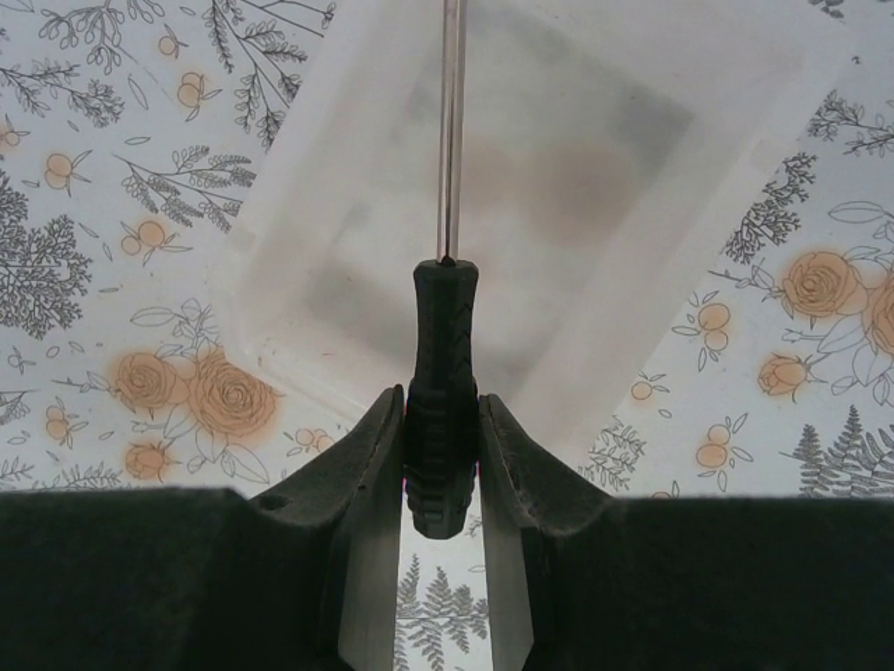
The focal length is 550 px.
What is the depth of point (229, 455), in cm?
25.4
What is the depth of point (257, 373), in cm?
24.6
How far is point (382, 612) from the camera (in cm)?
9.4
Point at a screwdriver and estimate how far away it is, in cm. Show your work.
Position in the image: (442, 397)
Opposite edges: (442, 71), (442, 538)
Apparent span = 538 - 71 = 467 px
True span ≈ 12.0 cm
Distance from the camera = focal length · true span / apparent span = 550 · 12.0 / 467 = 14.1 cm
